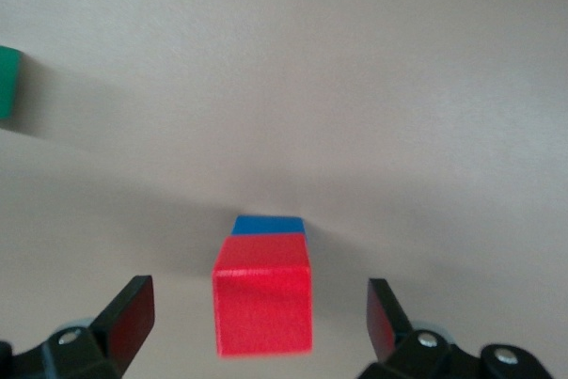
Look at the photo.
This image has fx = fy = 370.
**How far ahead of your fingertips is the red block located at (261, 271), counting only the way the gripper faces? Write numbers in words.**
two centimetres

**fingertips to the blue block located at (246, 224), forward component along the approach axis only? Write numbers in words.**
nine centimetres

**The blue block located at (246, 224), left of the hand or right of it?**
left

